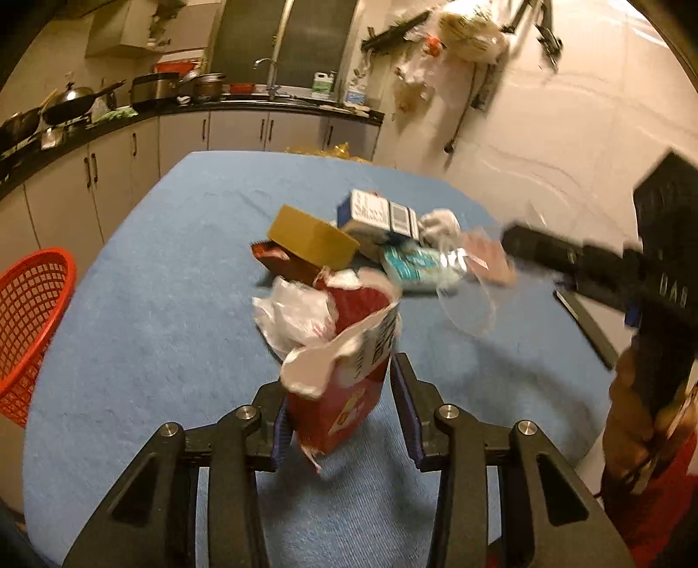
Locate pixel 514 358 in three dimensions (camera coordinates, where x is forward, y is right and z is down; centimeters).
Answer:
(20.4, 15.3, 6.3)

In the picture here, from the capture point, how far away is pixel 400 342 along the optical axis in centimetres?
19.2

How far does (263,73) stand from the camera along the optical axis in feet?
4.930

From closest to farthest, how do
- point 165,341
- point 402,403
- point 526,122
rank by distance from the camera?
1. point 402,403
2. point 165,341
3. point 526,122

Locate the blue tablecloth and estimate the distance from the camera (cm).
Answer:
(153, 306), 16.1 cm

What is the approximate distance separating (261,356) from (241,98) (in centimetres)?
208.3

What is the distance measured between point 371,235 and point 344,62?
2.177 meters

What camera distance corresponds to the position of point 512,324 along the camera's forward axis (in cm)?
24.2

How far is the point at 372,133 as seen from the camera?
149.9 cm

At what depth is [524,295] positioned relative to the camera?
29.9cm

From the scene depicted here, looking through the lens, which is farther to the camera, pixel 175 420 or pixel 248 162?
pixel 248 162

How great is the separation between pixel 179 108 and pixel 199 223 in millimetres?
1546

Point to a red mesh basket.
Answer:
(30,315)

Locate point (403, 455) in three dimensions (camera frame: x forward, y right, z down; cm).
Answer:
(12.6, 3.2, 9.2)

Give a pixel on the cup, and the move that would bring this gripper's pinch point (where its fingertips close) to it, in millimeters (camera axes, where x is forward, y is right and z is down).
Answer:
[467, 301], offset (123, 123, -22)

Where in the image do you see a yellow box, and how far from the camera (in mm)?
[311, 238], 185 mm

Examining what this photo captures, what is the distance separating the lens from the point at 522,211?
59.0 cm

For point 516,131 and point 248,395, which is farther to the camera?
point 516,131

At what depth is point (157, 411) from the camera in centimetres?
10.9

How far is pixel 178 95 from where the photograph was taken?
114.3 cm

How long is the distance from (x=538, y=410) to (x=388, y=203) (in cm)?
23.4
